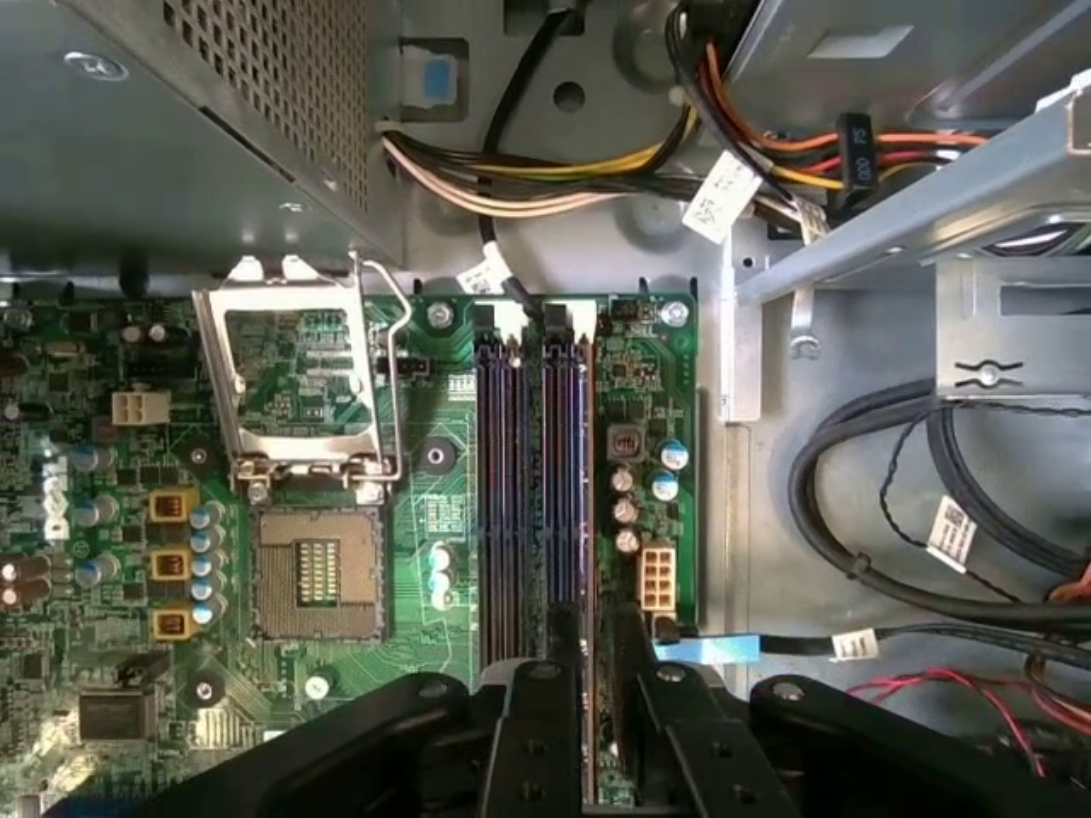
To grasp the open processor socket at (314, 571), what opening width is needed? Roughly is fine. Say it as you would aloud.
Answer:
Four centimetres
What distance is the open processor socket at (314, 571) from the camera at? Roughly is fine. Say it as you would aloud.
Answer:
Twenty-one centimetres
